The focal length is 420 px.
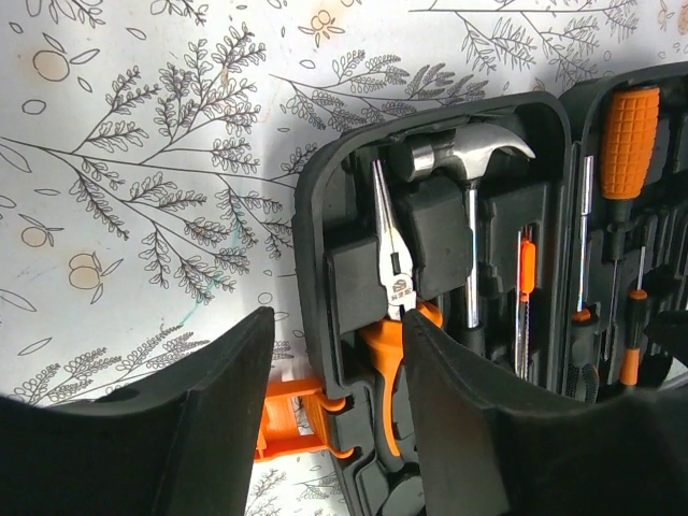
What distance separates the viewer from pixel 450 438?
8.0 centimetres

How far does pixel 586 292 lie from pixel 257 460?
0.710ft

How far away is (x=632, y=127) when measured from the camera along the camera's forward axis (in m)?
0.229

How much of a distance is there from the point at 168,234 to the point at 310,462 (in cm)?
14.4

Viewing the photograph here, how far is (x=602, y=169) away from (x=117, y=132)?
0.254 meters

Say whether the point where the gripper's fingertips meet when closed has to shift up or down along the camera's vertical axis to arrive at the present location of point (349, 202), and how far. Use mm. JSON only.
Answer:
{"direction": "up", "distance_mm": 44}

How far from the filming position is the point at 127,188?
147 mm

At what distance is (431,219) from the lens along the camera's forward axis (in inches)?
7.17

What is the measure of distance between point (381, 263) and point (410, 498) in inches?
5.61

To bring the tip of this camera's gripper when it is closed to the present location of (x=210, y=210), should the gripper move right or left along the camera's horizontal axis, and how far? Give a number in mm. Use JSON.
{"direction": "left", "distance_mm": 49}

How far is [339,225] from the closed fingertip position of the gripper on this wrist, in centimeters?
4.1

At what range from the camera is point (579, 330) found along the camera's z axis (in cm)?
25.9

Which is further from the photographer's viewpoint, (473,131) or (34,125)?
(473,131)

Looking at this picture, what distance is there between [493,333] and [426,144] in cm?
12.5

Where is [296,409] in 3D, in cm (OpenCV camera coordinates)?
(-2.5, 7.1, 20.4)

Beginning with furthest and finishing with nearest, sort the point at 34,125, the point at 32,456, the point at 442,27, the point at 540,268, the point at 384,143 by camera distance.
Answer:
the point at 540,268, the point at 442,27, the point at 384,143, the point at 34,125, the point at 32,456

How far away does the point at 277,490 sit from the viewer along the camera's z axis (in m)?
0.219

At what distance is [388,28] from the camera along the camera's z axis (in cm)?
17.6

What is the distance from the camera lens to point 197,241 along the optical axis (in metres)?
0.164

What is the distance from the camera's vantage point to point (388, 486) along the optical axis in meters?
0.226

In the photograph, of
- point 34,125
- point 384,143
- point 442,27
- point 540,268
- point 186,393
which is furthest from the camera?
point 540,268

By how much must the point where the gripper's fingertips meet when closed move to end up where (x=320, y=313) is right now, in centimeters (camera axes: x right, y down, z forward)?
(-0.6, 0.1, 1.2)

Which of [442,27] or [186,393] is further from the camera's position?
[442,27]

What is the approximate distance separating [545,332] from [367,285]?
0.426 feet

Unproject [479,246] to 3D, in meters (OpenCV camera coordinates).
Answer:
(0.066, -0.008, 0.207)

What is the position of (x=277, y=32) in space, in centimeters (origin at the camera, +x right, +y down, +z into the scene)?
(-2.6, -8.7, 15.6)

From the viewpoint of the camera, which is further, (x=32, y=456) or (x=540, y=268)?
(x=540, y=268)
